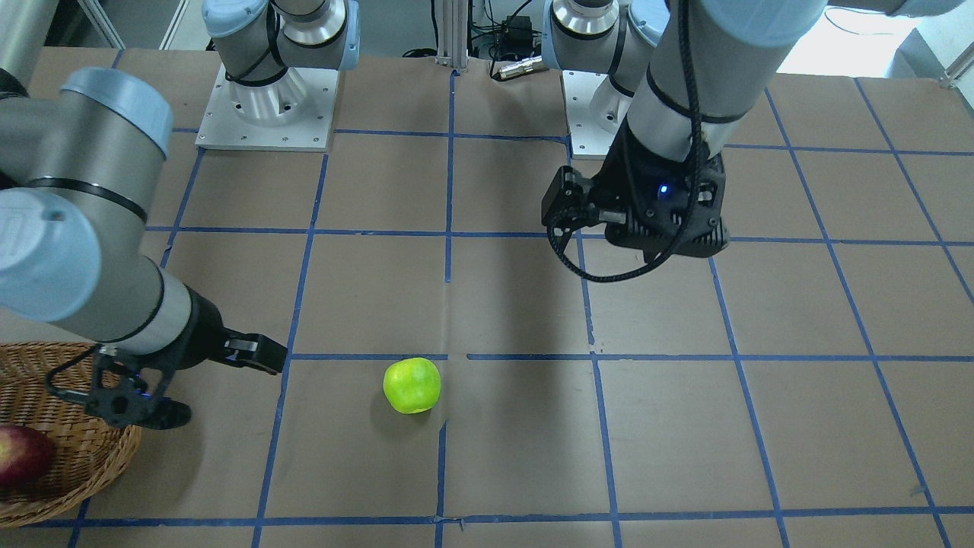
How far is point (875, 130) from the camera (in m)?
1.157
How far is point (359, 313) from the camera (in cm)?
88.6
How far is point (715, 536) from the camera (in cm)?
73.9
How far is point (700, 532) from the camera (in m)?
0.741
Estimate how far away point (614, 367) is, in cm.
85.8
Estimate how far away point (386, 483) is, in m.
0.751
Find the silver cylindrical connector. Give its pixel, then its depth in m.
(526, 65), 1.173 m
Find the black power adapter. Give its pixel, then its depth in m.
(517, 38), 2.215 m
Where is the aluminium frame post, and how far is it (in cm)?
(452, 15), 109.2 cm
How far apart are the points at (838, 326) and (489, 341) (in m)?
0.602
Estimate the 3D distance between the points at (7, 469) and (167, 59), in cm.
87.5
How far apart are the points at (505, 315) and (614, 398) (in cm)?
22.0
